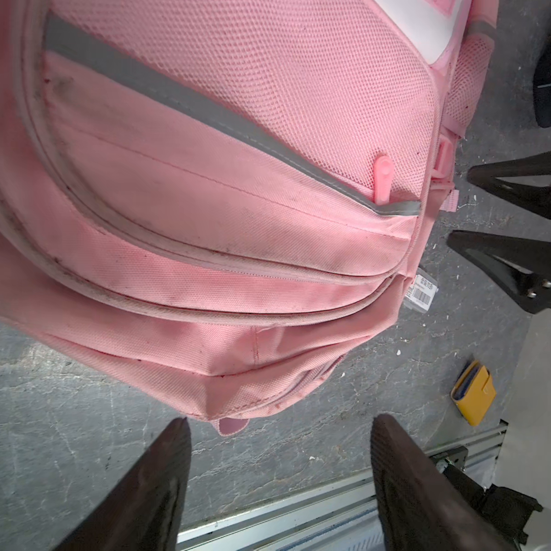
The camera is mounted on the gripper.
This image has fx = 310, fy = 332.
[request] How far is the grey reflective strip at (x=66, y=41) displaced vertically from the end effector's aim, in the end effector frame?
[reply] Jog 10.3 centimeters up.
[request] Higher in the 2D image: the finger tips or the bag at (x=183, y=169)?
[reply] The bag at (x=183, y=169) is higher in the 2D image.
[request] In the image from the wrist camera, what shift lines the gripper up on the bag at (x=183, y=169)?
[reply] The move is 4.0 centimeters left and 6.2 centimeters up.
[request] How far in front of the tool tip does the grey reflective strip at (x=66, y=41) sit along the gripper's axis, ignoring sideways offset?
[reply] The grey reflective strip at (x=66, y=41): 6.2 centimeters.
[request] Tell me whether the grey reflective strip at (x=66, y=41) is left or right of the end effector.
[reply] Left, no doubt.
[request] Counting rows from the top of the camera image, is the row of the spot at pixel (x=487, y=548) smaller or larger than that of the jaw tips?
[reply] The row number is larger for the spot at pixel (x=487, y=548).
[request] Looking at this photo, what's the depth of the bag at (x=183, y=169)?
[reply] Roughly 12.9 centimeters from the viewpoint.
